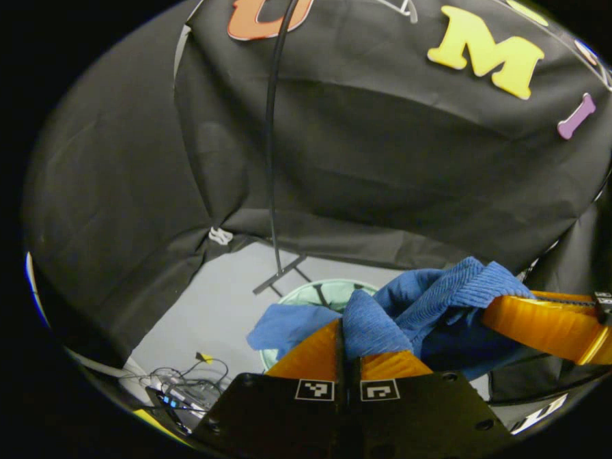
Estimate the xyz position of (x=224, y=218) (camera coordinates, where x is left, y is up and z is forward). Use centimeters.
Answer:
(34.3, 5.1, 86.7)

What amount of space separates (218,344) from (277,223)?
0.597m

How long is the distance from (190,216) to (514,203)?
3.963 feet

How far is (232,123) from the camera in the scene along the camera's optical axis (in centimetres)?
59.9

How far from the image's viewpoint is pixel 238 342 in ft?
2.201

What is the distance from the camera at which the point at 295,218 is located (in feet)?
2.770

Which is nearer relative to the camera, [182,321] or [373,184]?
[373,184]

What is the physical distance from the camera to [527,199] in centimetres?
42.9

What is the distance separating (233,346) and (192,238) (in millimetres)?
521

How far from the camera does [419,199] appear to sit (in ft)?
2.016

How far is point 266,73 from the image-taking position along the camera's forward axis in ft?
1.473

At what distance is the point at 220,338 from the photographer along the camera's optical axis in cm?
68.0

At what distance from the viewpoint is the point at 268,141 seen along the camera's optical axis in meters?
0.459

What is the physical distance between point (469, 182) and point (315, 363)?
67.2 cm

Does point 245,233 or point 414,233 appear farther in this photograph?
point 245,233

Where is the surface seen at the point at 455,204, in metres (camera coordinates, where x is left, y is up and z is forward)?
(-0.477, 0.093, 0.577)

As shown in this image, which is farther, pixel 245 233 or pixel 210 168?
pixel 245 233

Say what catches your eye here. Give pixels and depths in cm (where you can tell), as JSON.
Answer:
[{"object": "thin black rack pole", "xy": [270, 148]}, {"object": "laundry hamper", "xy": [317, 293]}, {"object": "pale grey floor", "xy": [214, 312], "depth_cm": 75.6}, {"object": "black cloth wall", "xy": [392, 155], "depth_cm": 53.3}]
